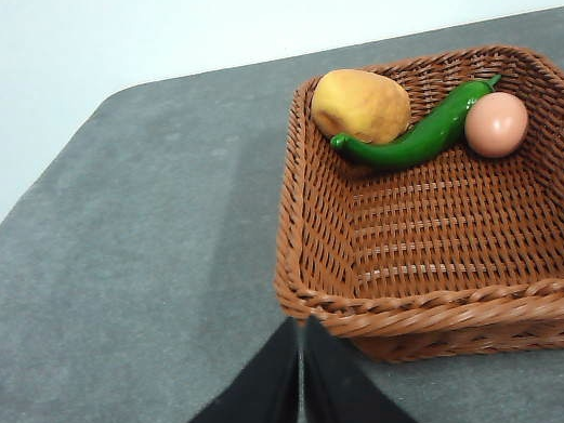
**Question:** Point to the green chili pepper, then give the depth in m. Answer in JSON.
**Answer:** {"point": [423, 132], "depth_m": 0.367}

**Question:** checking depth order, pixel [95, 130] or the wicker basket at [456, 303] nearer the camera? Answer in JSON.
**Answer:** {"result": "wicker basket at [456, 303]"}

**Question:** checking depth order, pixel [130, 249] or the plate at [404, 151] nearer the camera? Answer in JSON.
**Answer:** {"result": null}

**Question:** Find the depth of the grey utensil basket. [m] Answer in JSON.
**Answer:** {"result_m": null}

